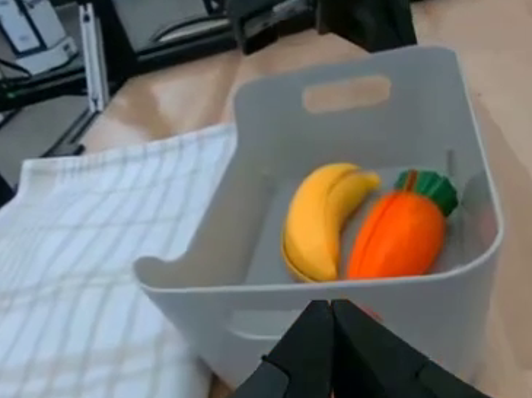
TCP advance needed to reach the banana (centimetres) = 18.1
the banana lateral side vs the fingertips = right
